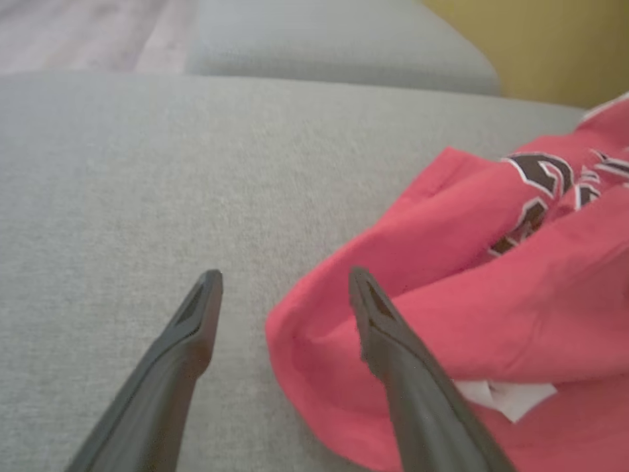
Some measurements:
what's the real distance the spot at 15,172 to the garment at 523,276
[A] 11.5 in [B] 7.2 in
A
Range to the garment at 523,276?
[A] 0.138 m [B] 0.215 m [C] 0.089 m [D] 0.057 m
A
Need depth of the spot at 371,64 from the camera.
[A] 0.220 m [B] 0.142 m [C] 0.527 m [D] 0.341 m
C
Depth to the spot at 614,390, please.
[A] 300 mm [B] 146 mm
B
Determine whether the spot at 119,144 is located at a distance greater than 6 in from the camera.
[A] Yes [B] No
A
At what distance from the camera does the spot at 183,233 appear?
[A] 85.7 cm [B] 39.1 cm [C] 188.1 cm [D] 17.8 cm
D
